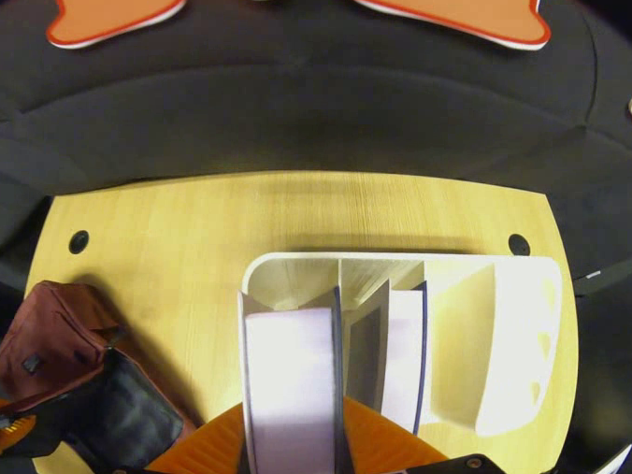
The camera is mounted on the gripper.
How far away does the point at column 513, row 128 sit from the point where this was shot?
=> Roughly 0.277 m
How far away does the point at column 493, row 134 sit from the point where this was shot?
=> Roughly 0.303 m
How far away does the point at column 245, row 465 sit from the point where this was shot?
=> Roughly 0.075 m
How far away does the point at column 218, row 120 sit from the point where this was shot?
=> Roughly 0.307 m
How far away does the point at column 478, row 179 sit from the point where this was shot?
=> Roughly 0.478 m
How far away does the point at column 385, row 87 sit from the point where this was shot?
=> Roughly 0.248 m
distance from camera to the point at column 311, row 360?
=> Roughly 0.110 m
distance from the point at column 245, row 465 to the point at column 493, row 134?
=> Roughly 0.409 m
